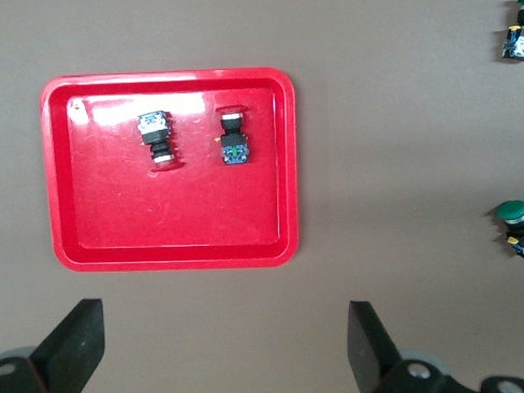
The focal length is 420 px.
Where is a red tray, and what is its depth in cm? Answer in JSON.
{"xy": [120, 218], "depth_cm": 58.6}
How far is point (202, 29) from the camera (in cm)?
55.4
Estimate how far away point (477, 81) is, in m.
0.559
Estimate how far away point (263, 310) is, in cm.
60.2
